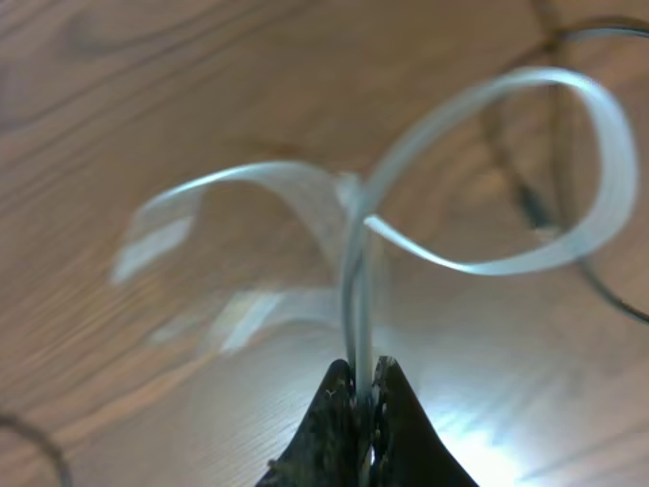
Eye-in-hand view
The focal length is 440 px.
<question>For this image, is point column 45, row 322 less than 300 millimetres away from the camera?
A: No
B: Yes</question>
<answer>A: No</answer>
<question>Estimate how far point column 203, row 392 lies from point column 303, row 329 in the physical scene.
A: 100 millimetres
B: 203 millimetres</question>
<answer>A: 100 millimetres</answer>
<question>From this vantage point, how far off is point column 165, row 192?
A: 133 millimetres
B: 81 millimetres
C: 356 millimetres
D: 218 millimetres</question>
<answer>C: 356 millimetres</answer>
